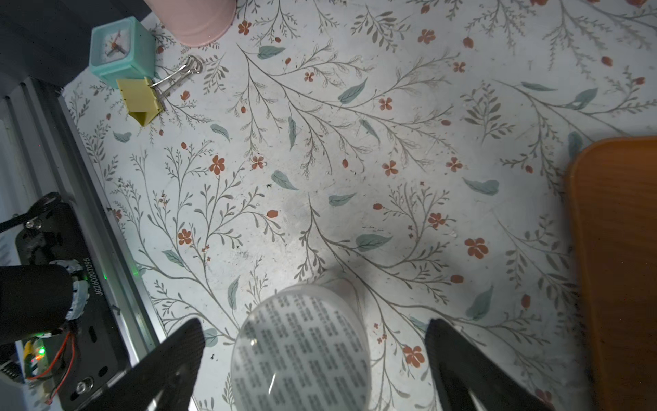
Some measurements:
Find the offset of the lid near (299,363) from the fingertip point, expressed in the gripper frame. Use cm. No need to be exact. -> left by 1cm; down by 0cm; back by 1cm
